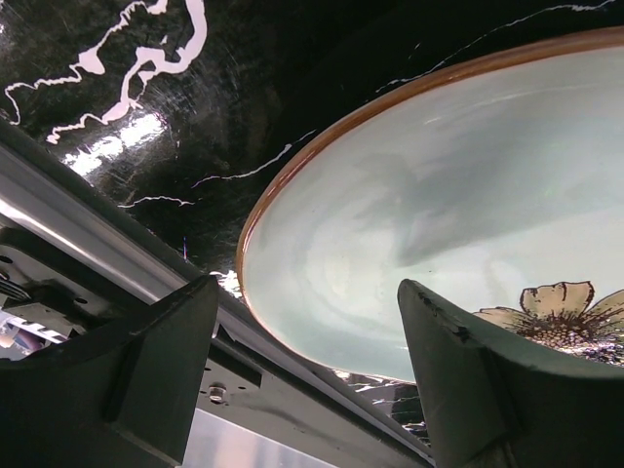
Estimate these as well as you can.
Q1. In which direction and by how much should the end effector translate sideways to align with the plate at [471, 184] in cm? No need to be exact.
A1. Right: 5 cm

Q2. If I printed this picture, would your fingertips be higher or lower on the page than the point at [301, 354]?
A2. Higher

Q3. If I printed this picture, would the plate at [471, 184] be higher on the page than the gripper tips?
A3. Yes

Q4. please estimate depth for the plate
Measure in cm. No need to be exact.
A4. 12 cm

